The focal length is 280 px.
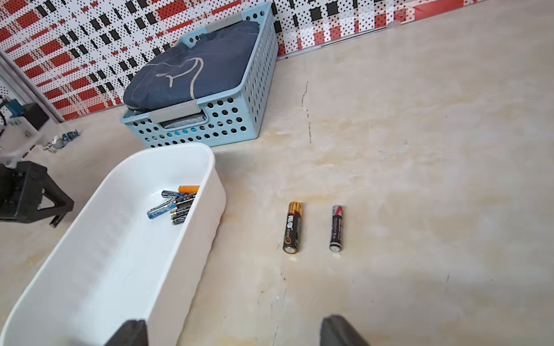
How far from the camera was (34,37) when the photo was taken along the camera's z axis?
0.635 m

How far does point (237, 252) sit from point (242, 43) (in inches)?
12.70

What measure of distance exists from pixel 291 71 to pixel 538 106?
31.3 centimetres

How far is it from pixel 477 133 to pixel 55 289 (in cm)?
45.3

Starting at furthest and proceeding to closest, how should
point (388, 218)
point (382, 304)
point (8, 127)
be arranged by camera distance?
point (8, 127)
point (388, 218)
point (382, 304)

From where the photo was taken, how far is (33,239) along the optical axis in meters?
0.395

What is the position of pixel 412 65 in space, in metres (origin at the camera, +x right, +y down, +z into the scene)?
(0.177, -0.135, 0.422)

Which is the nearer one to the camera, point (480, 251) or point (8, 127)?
point (480, 251)

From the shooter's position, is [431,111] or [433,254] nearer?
[433,254]

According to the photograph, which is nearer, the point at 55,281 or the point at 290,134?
the point at 55,281

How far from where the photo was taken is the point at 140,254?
316 millimetres

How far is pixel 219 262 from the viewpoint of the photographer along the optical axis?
285 mm

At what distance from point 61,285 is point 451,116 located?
45.0 centimetres

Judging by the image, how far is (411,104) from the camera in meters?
0.371

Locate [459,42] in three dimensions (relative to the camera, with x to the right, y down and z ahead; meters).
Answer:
(0.236, -0.162, 0.428)

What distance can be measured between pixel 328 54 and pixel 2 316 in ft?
1.977

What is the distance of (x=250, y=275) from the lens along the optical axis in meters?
0.268

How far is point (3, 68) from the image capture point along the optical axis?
0.668 m

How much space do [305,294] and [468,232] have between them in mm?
135

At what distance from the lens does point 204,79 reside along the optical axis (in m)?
0.383

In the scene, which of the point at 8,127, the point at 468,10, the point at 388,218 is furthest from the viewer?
the point at 468,10

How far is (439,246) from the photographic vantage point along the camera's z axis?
24.8cm

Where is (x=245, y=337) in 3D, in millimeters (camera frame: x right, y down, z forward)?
(-27, 127, 231)
